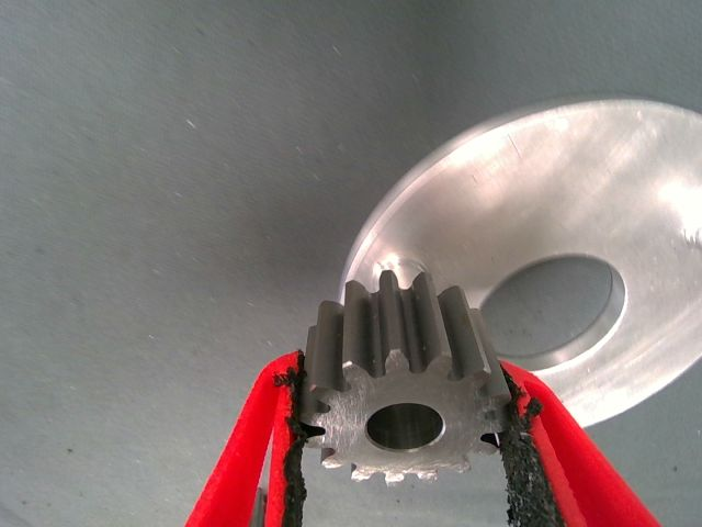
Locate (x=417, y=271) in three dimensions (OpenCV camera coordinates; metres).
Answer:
(0.017, 0.001, 0.123)

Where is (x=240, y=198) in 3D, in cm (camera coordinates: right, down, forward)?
(-3.1, -1.8, 11.2)

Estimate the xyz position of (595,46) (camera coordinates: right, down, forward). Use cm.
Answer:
(5.5, -5.2, 9.9)

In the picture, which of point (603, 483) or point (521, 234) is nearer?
point (603, 483)

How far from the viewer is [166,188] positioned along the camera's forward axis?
10.9 centimetres

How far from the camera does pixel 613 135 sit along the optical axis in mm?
107

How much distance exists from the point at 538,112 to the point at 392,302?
62 mm

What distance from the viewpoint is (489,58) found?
0.098 meters

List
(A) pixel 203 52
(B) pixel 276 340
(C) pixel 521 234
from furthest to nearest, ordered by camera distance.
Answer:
(B) pixel 276 340, (C) pixel 521 234, (A) pixel 203 52

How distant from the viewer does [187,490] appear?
187 millimetres

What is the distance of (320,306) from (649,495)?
242 millimetres

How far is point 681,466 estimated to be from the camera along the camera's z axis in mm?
211

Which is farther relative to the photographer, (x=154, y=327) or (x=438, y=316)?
(x=154, y=327)

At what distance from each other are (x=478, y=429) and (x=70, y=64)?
11.4 cm

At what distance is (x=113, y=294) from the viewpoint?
12.6 centimetres

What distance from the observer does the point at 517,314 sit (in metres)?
0.144

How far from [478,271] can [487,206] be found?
21mm

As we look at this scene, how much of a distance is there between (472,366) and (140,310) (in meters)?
0.103

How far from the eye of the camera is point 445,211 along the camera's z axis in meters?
0.115

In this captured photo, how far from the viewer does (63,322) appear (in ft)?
0.427

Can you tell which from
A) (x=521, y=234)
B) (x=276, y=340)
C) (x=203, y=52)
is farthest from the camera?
(x=276, y=340)
